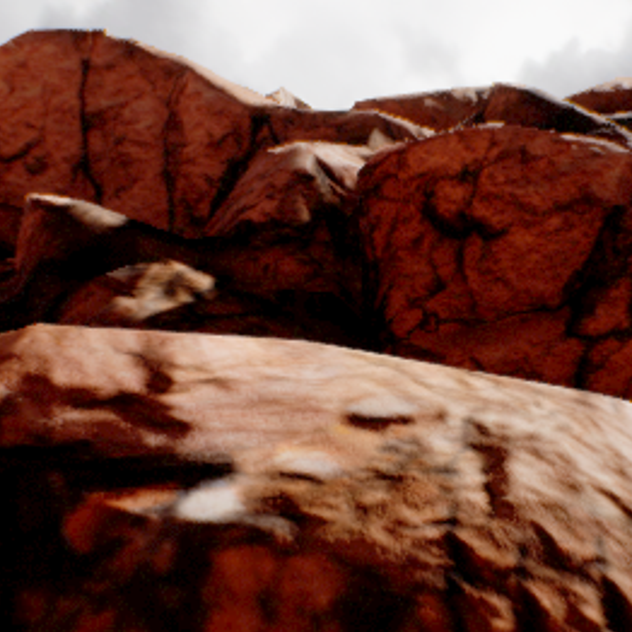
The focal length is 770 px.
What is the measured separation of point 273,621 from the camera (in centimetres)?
406

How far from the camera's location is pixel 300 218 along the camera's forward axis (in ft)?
61.6

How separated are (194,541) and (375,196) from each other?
40.4 ft

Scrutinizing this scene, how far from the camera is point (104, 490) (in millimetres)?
4678

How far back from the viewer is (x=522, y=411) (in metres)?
6.51

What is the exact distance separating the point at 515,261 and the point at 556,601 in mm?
10691

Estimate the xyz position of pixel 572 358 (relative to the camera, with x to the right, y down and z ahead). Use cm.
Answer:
(442, 73, 1273)

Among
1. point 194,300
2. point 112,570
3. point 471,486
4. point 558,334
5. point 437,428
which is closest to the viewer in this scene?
point 112,570

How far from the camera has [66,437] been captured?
5.28m

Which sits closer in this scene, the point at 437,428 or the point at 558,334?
the point at 437,428

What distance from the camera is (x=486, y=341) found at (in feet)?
44.7

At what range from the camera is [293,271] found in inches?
688

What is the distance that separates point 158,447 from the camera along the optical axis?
5.25 m

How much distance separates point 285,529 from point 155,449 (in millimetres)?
1230

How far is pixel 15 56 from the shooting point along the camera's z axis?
31.2m

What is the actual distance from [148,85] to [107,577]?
91.8ft

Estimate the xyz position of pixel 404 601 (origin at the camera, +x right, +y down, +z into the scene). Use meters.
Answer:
(0.47, 1.48, 3.87)

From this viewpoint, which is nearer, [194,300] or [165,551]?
[165,551]

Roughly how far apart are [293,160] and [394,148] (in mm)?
4552

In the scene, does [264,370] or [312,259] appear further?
[312,259]

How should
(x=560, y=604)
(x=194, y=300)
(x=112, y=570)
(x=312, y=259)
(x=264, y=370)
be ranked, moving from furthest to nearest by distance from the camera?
(x=312, y=259), (x=194, y=300), (x=264, y=370), (x=112, y=570), (x=560, y=604)

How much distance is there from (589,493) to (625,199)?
407 inches

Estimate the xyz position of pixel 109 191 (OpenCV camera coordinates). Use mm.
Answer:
(-6984, -4244, 28238)
